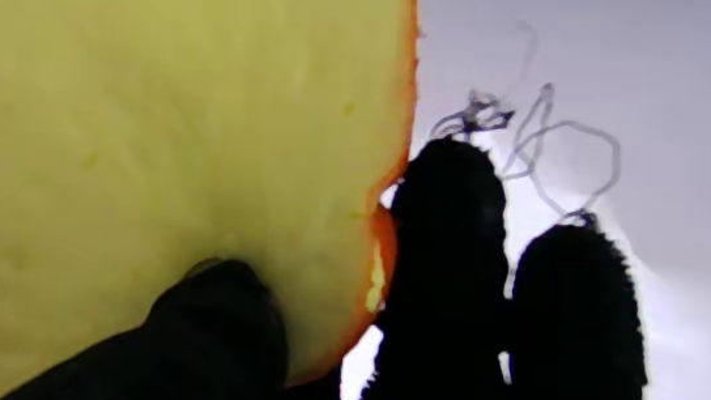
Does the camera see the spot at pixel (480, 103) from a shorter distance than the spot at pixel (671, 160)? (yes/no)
no

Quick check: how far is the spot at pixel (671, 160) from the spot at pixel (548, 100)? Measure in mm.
Roughly 128 millimeters in a straight line.

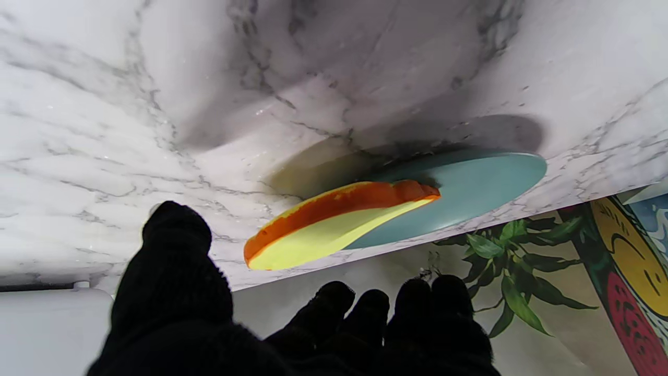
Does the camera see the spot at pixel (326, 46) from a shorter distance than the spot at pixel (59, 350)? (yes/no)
yes

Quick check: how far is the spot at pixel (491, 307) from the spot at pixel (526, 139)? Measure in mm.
Roughly 552 millimeters in a straight line.

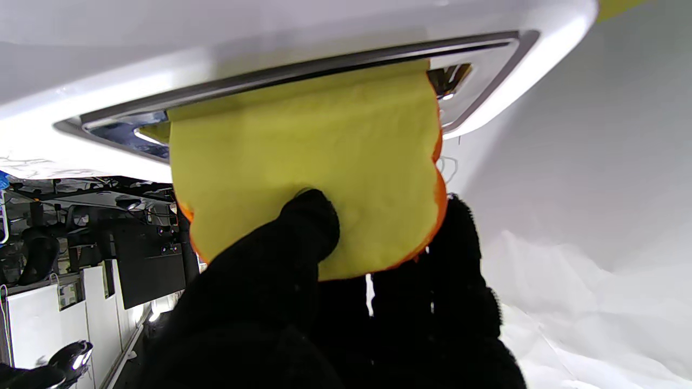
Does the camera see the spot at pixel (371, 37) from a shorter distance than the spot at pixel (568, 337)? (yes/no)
yes

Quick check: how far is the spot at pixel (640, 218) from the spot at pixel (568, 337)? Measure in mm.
Roughly 218 millimeters in a straight line.

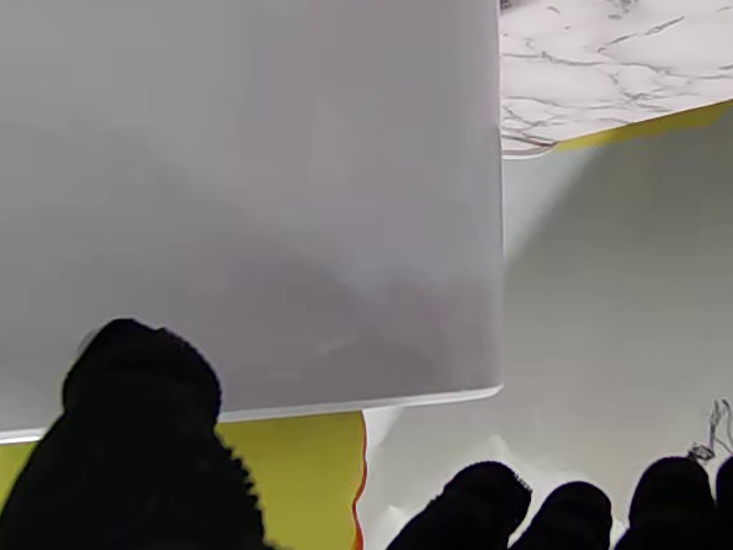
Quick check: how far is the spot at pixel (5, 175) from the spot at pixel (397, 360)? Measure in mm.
Roughly 112 millimeters in a straight line.

